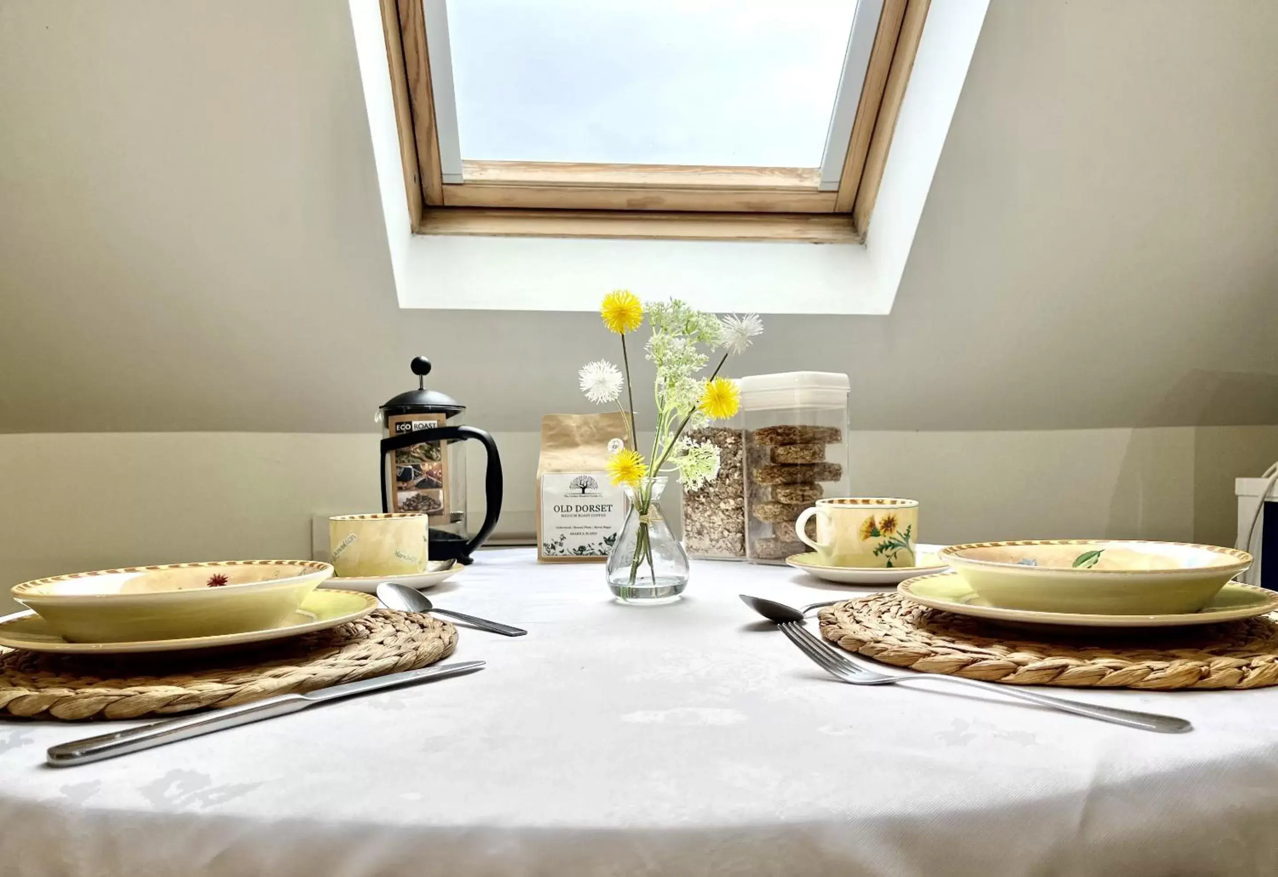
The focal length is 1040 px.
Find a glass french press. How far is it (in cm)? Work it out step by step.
Pixel: (435, 467)
Edge pixels: (414, 359), (465, 561)
Size in the image = √((465 − 414)² + (561 − 359)²) = 208 px
Actual size ≈ 22.4 cm
Distance from the camera = focal length × actual size ÷ size in the image = 1040 × 22.4 ÷ 208 = 112.0 cm
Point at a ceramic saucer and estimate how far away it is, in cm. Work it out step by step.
Pixel: (870, 572)
Edge pixels: (786, 562), (947, 566)
Size in the image = √((947 − 786)² + (566 − 562)²) = 161 px
Actual size ≈ 13.6 cm
Distance from the camera = focal length × actual size ÷ size in the image = 1040 × 13.6 ÷ 161 = 87.9 cm
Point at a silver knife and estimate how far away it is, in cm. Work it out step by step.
Pixel: (234, 715)
Edge pixels: (46, 757), (479, 661)
Size in the image = √((479 − 46)² + (757 − 661)²) = 444 px
Actual size ≈ 20.8 cm
Distance from the camera = focal length × actual size ÷ size in the image = 1040 × 20.8 ÷ 444 = 48.7 cm
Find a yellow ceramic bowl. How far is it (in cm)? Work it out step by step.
Pixel: (171, 598)
Edge pixels: (18, 601), (330, 575)
Size in the image = √((330 − 18)² + (601 − 575)²) = 313 px
Actual size ≈ 17.1 cm
Distance from the camera = focal length × actual size ÷ size in the image = 1040 × 17.1 ÷ 313 = 56.8 cm
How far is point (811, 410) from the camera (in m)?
1.078
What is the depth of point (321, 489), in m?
1.488
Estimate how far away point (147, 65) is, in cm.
112.8
